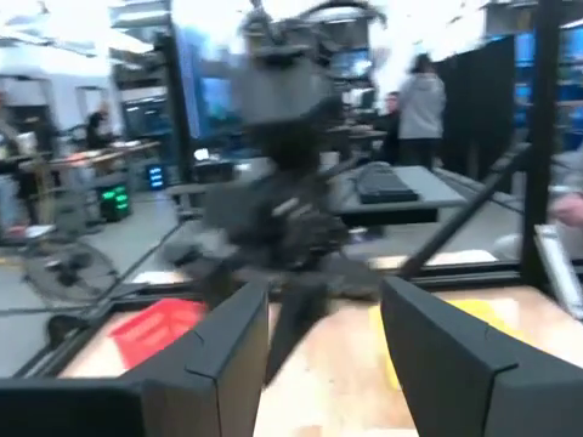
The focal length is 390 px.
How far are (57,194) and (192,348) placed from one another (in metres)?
4.76

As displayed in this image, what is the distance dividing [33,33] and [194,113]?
490.5 cm

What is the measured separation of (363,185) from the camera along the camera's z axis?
1.13 m

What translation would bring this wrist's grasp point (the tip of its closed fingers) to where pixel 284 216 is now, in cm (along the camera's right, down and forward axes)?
(-1.3, -2.1, 16.9)

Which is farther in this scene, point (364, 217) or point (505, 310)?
point (364, 217)

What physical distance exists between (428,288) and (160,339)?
1.431 ft

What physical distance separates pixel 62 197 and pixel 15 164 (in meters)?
0.56

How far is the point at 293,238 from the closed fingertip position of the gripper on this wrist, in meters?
0.18

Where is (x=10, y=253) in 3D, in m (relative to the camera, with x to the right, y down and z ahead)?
(-2.716, 0.335, 3.703)

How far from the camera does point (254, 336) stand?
0.08 metres

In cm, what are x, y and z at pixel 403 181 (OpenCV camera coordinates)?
(33.4, -11.0, 117.6)

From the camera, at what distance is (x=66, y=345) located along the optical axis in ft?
1.85

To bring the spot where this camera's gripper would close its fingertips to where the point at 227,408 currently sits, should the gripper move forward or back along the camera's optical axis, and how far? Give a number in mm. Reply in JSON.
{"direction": "back", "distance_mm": 46}

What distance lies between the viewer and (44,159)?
3.94 meters

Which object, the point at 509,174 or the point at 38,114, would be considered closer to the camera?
the point at 509,174

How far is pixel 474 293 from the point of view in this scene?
65.4cm

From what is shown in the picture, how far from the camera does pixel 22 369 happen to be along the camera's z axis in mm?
1982

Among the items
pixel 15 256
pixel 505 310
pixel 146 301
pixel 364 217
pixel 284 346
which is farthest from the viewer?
pixel 15 256

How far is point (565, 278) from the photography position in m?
0.60

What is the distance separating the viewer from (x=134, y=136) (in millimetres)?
5163

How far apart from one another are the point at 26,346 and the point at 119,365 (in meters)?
2.17

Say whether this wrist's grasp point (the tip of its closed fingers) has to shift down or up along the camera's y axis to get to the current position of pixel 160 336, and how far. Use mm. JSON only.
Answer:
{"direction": "down", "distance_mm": 151}

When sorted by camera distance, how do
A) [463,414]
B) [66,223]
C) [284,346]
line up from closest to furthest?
[463,414] → [284,346] → [66,223]

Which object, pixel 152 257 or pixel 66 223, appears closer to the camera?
pixel 152 257

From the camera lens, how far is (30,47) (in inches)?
178.95

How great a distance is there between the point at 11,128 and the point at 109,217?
1.35 m

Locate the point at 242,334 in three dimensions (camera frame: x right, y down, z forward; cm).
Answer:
(-0.9, 2.2, 7.3)
